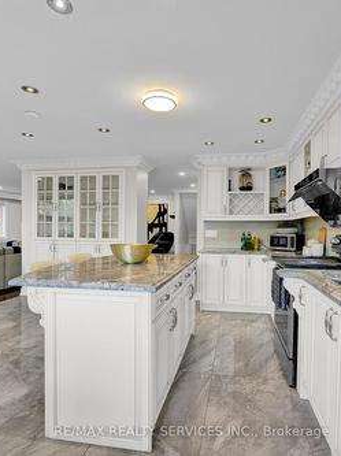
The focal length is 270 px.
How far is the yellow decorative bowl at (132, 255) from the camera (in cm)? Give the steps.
Endpoints: (110, 248), (154, 248)
Physical size ~ 35.4 cm
Size in the image = 154 - 110 = 44 px
Distance from the camera = focal length * physical size / size in the image = 270 * 35.4 / 44 = 217.2 cm
